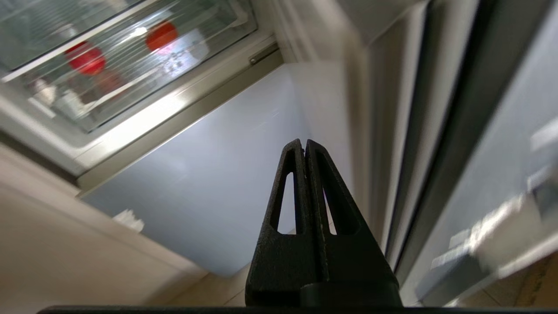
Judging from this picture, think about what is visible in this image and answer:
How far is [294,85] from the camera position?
72.0 centimetres

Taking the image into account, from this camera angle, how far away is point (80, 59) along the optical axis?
53.6 centimetres

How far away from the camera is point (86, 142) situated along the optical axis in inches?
23.52
